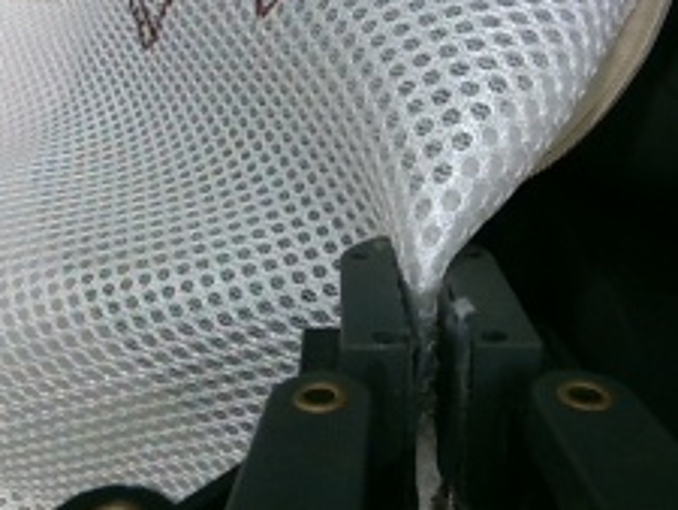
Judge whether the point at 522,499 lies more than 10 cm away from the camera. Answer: No.
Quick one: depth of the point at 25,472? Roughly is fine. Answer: It's 17 cm away.
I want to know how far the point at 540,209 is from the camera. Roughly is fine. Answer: I'd say 21 cm.
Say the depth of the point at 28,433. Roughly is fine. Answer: The depth is 16 cm.
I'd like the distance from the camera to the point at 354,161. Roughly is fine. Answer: 12 cm from the camera.
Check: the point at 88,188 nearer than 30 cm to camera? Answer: Yes.
